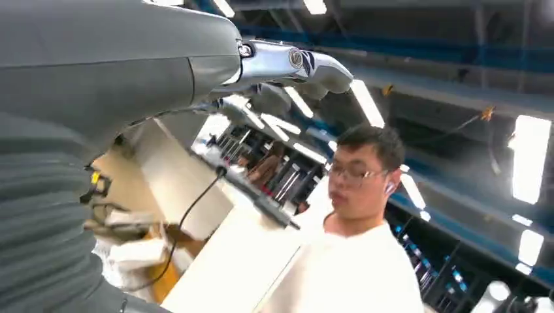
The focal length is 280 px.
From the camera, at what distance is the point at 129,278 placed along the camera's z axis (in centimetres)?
51.1

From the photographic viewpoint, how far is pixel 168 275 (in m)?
0.525

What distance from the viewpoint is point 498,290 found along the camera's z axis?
1.419 meters

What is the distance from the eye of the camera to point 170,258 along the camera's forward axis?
0.550m

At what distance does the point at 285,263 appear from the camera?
0.552m

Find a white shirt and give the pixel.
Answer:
(356, 274)
